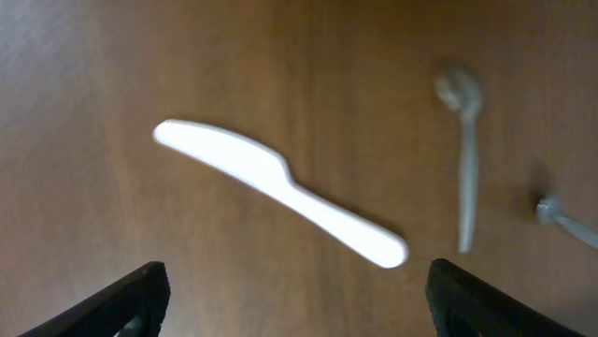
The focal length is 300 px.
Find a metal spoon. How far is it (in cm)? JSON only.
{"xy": [458, 83], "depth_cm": 20.7}
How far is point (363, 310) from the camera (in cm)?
21.0
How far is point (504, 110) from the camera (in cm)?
21.6
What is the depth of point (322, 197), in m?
0.196
